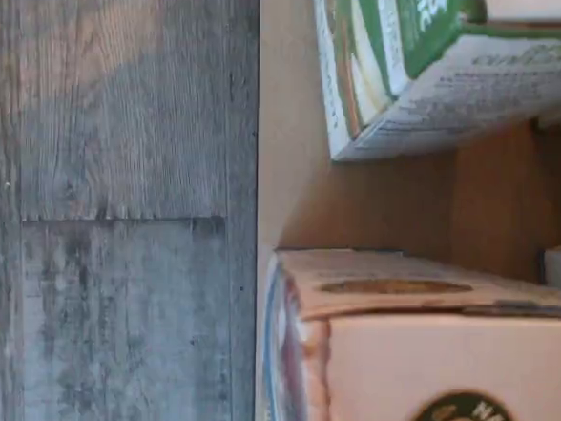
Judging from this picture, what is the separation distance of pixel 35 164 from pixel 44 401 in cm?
15.2

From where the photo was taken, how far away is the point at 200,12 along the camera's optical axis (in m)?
0.378

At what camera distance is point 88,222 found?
375 mm

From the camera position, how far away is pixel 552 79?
0.124 m

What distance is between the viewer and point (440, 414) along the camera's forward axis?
93 millimetres

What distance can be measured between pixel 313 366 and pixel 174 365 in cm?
29.8

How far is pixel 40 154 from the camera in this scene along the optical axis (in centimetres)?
37.7

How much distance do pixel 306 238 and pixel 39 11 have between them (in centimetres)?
23.8

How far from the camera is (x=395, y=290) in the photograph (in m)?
0.113

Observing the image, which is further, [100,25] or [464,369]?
[100,25]

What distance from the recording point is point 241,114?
1.230 feet

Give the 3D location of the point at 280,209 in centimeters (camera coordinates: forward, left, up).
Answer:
(29.4, 0.0, 0.0)

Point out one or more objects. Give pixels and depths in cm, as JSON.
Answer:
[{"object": "green carton", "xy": [407, 72], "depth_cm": 12.2}, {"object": "wooden floor", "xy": [113, 216], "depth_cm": 37.4}]

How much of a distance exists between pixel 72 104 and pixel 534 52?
1.086ft

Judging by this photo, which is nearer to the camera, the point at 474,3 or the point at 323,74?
the point at 474,3

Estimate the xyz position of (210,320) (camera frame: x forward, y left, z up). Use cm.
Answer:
(37.1, 4.5, -7.1)

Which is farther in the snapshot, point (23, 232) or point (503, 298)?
point (23, 232)

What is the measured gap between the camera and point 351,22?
0.576ft
